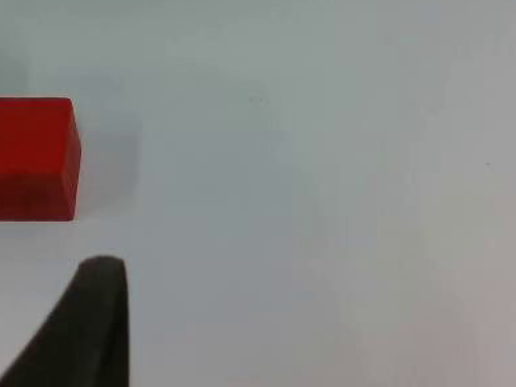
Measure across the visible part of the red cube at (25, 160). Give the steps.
Physical size ≈ 6.7 cm
Edges: (25, 98), (25, 220)
Size in pixels = 220 - 98 = 122 px
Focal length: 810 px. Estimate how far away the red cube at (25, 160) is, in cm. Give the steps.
Depth = focal length · physical size / size in pixels = 810 · 6.7 / 122 = 44.5 cm
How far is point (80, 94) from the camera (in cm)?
50.4
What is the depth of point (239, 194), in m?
0.452
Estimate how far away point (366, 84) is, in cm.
49.8
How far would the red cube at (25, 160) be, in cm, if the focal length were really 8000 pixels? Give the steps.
Depth = focal length · physical size / size in pixels = 8000 · 6.7 / 122 = 439.3 cm
